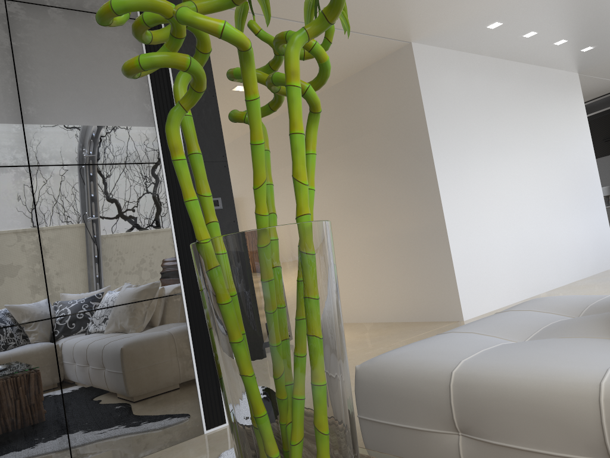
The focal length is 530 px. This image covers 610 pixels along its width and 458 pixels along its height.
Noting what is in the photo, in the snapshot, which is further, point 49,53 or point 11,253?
point 49,53

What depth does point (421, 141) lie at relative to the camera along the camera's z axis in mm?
5490

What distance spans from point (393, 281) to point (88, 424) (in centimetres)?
395

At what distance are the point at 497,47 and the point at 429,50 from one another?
3.29 feet

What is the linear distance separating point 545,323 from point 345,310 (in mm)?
4605

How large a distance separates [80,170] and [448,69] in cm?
431

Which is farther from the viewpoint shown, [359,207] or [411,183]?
[359,207]

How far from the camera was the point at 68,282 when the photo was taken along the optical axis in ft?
8.87

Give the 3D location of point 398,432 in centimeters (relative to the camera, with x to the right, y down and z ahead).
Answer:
(33, 71, 185)

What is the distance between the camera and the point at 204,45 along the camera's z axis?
2.65 feet

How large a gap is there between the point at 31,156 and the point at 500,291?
15.8ft

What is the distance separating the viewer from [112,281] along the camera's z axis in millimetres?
2841

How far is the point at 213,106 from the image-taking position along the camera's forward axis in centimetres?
340

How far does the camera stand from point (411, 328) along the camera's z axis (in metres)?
5.38

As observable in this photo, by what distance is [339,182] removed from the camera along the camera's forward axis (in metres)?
6.51

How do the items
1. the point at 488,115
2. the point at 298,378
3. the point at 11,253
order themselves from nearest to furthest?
the point at 298,378 < the point at 11,253 < the point at 488,115

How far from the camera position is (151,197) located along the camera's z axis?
10.0ft

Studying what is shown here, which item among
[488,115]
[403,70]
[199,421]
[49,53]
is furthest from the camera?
[488,115]

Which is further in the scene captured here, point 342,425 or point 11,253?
point 11,253

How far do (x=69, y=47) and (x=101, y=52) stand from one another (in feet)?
0.55

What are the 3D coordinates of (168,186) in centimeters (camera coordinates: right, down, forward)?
(-81, -25, 313)

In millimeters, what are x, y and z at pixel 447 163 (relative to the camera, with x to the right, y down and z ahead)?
(1486, -688, 5524)

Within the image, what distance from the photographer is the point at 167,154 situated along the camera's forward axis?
3164mm
